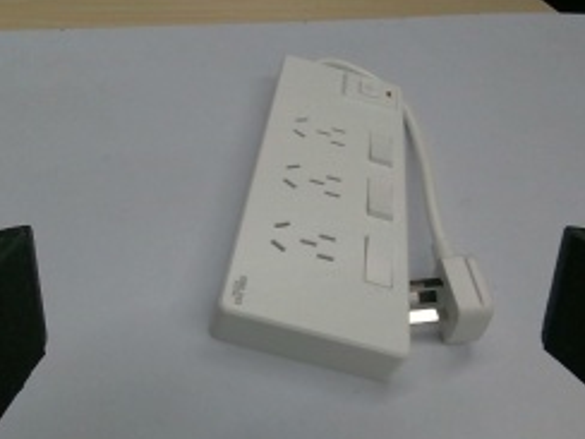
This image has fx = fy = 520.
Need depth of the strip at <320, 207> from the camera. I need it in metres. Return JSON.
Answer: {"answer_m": 0.271}
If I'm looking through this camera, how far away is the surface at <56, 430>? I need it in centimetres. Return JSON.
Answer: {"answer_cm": 19.0}
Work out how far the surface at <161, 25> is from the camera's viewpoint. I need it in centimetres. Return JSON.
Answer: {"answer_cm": 41.1}
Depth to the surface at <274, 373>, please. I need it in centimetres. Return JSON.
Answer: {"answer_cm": 22.9}
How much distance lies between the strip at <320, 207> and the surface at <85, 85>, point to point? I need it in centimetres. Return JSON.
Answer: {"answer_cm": 17.7}
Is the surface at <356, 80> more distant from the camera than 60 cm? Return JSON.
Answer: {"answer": false}
